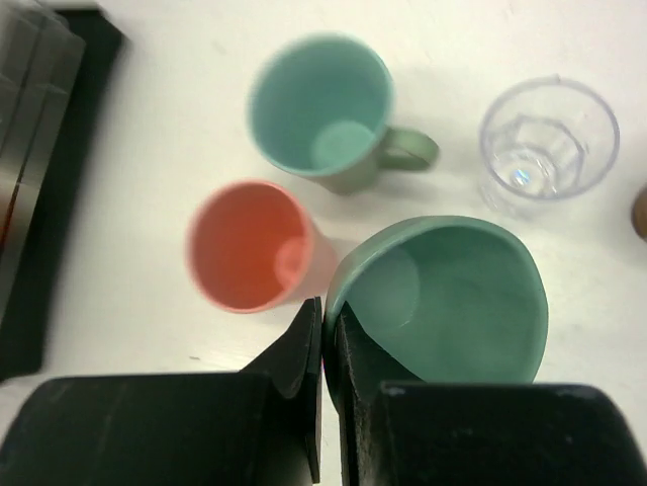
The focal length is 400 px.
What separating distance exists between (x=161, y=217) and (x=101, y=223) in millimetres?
77

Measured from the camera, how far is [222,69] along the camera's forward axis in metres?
0.43

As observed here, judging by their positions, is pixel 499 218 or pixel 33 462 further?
pixel 499 218

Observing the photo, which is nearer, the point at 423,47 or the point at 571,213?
the point at 571,213

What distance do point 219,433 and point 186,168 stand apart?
1.417 ft

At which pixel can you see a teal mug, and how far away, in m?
(445, 294), 0.177 m

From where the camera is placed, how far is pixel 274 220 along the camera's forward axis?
1.039ft

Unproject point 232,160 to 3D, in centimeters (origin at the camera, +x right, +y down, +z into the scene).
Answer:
(-10.4, -9.2, 41.3)

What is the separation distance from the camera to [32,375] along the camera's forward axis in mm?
432

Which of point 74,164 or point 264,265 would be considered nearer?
point 264,265

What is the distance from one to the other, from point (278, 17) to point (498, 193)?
11.74 inches

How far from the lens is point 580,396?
33mm

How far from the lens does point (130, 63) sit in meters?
0.47

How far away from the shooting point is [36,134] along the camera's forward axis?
15.71 inches

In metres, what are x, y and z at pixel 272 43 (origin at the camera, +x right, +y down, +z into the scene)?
(-0.063, -0.221, 0.424)

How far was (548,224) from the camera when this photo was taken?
0.33m

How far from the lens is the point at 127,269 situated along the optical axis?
16.65 inches

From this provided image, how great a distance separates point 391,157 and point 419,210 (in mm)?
60
